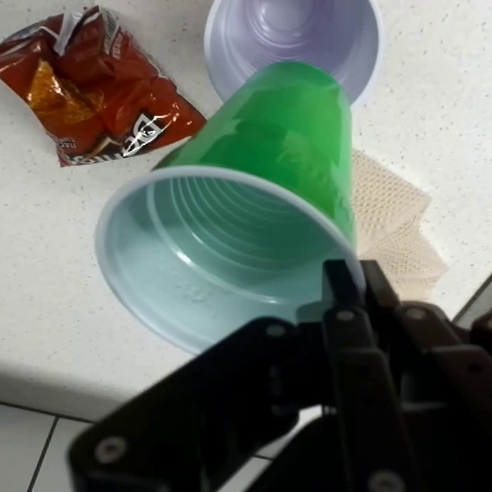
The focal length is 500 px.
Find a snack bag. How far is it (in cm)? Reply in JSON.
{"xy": [113, 111], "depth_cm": 35.0}
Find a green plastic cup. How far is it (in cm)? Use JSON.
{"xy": [222, 229], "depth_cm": 20.4}
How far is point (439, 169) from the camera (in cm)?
44.4
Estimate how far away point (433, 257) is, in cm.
48.7
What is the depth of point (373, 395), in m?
0.091
